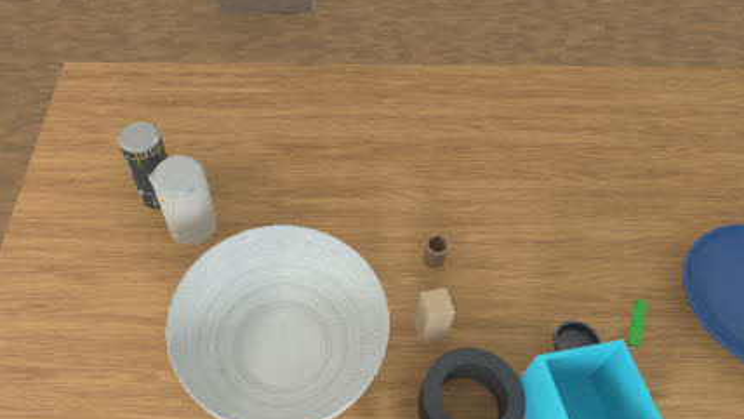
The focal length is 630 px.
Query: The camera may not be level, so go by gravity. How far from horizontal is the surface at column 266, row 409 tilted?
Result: 34 deg
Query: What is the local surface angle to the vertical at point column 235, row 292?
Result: 55 deg
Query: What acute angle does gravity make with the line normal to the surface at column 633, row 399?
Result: 90 deg
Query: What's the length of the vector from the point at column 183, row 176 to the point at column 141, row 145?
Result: 7.0 centimeters
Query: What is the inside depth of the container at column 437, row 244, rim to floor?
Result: 3.8 centimeters
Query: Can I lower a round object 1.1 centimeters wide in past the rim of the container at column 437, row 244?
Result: yes
